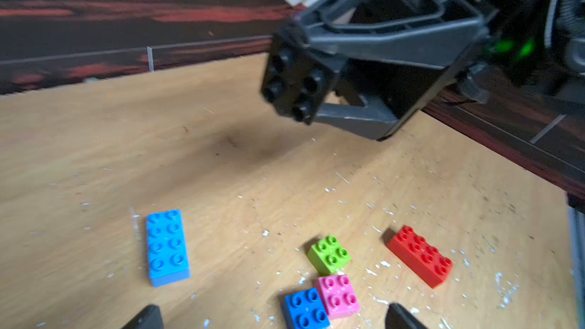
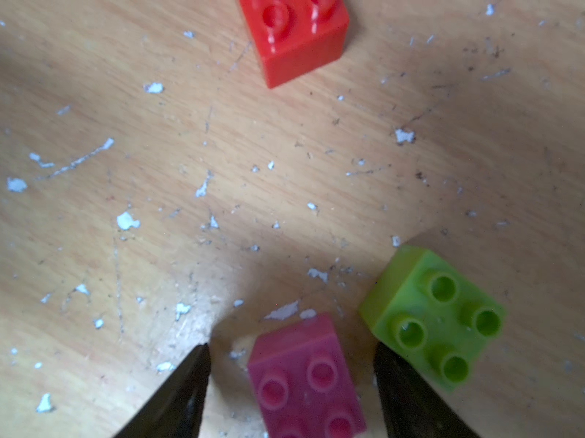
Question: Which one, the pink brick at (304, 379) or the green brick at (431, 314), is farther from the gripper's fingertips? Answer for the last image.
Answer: the green brick

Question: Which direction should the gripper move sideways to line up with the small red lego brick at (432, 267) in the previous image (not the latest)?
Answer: right

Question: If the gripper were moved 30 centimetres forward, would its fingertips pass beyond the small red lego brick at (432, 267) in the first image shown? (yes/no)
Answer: yes

